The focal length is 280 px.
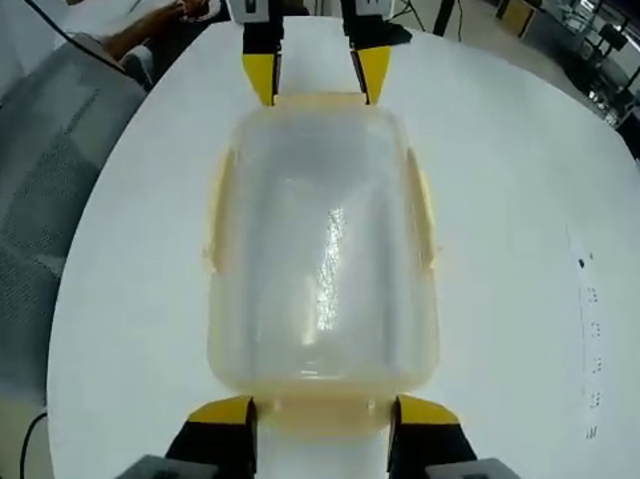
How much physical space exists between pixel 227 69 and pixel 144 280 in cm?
31.6

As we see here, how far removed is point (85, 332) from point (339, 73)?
424 millimetres

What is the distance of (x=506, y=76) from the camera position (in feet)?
1.300

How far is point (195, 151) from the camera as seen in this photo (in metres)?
0.268

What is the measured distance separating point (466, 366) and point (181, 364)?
226mm

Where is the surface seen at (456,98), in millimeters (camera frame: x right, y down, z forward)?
(192, -204, 329)

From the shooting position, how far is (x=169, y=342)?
18.7 cm

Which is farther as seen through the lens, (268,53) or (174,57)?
(174,57)

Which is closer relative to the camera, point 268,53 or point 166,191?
point 268,53

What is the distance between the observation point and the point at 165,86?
0.330 metres

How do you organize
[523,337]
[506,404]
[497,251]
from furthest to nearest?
[497,251] → [523,337] → [506,404]

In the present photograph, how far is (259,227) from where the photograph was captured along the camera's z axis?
0.207 meters

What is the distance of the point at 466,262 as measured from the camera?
0.735 feet

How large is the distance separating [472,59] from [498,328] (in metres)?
0.503

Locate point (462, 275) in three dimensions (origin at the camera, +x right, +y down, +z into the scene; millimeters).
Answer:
(123, 29, 219)

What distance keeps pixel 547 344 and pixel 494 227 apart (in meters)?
0.132

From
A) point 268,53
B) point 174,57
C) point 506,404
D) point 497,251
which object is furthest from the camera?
point 174,57

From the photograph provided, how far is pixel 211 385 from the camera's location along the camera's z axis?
17.6cm

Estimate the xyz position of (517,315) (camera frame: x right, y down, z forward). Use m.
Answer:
(0.182, 0.066, 0.204)

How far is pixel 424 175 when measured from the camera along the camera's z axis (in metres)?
0.261

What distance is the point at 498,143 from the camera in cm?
29.6

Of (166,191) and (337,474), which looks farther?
(166,191)

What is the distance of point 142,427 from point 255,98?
1.193 ft
